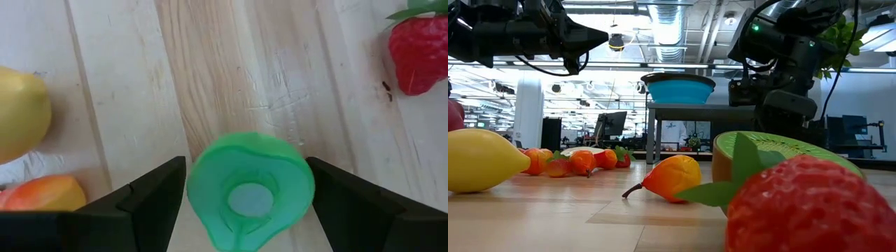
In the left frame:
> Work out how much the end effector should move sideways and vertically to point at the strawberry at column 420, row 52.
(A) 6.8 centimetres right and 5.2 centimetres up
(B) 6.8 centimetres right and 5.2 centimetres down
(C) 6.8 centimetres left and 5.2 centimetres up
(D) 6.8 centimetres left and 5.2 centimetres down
(A) 6.8 centimetres right and 5.2 centimetres up
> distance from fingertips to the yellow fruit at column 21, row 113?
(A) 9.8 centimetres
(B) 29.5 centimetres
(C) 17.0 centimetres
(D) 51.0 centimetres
(A) 9.8 centimetres
